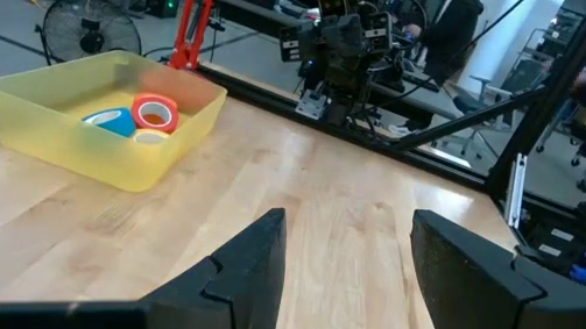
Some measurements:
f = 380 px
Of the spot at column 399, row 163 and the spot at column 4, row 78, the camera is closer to the spot at column 4, row 78.
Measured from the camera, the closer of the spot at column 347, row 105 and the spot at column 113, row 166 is the spot at column 113, row 166.
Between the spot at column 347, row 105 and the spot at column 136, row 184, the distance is 18.4 in.
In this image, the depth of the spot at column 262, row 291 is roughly 3.0 in.
